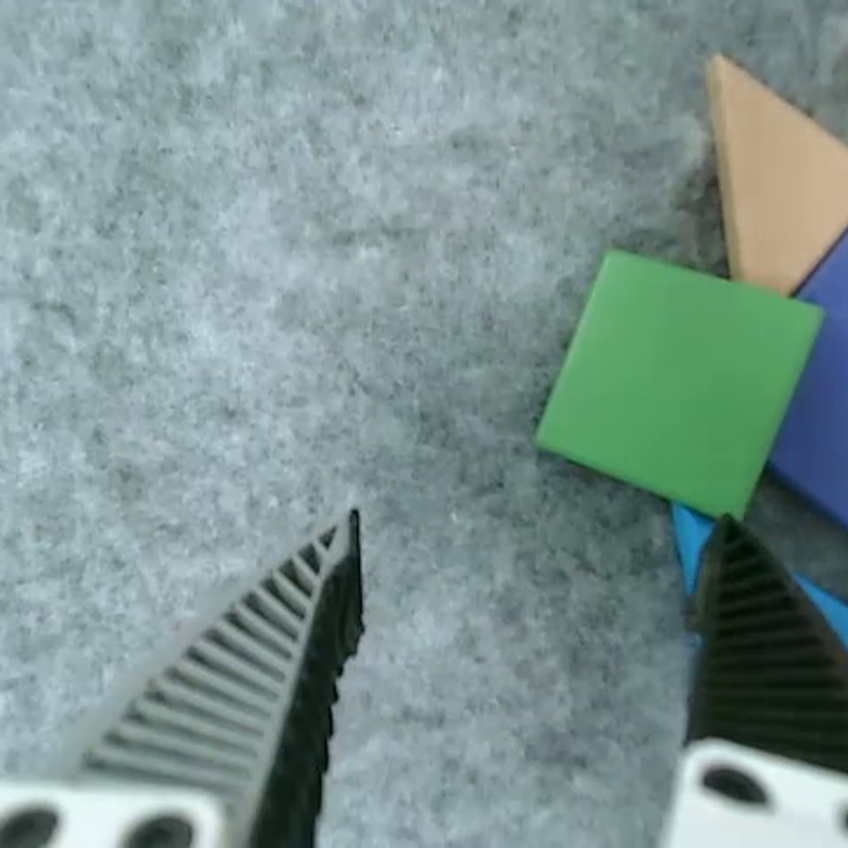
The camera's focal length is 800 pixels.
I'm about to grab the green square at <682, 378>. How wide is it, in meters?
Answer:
0.034 m
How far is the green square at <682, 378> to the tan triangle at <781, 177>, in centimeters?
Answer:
3.7 cm
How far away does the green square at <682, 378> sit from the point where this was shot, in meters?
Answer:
0.125 m
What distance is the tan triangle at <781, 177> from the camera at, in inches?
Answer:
5.1 in
